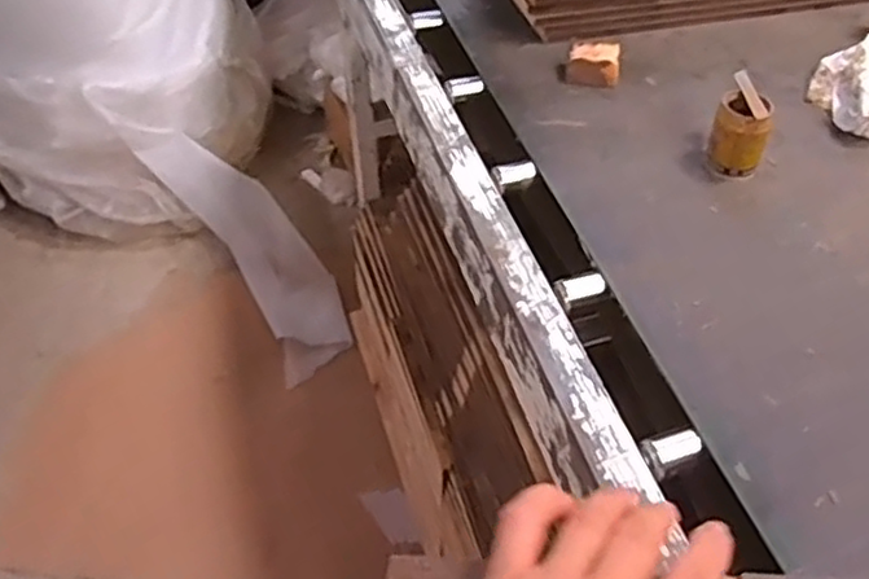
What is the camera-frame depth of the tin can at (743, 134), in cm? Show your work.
Edge pixels: (740, 93), (718, 173)
Real size across the view ≈ 10.1 cm
Apparent size = √((740 - 718)² + (173 - 93)²) = 83 px
Focal length ≈ 800 px
Depth = focal length × real size / apparent size = 800 × 10.1 / 83 = 97.3 cm
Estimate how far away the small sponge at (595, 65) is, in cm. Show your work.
Edge pixels: (564, 66), (620, 66)
Real size across the view ≈ 7.9 cm
Apparent size = 620 - 564 = 56 px
Depth = focal length × real size / apparent size = 800 × 7.9 / 56 = 112.9 cm
